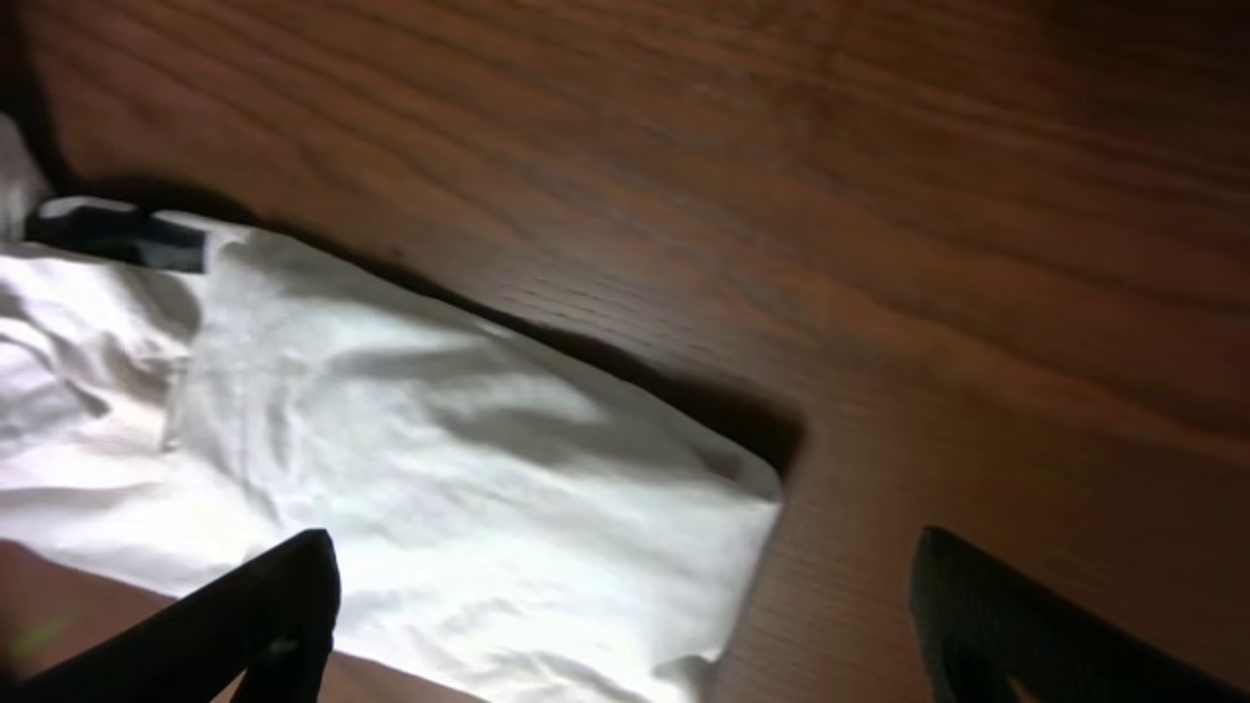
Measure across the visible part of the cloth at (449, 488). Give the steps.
Real size ~ 29.5 cm
Opposite edges: (51, 361), (747, 584)
Size in the image = sqrt((747 - 51)**2 + (584 - 361)**2) = 731 px
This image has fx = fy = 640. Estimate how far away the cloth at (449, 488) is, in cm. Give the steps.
Distance = focal length * real size / size in the image = 640 * 29.5 / 731 = 25.8 cm
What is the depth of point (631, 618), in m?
0.246
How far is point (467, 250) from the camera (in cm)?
23.9
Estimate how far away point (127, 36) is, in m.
0.247
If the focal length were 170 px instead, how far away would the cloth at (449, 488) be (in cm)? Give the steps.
Distance = focal length * real size / size in the image = 170 * 29.5 / 731 = 6.9 cm
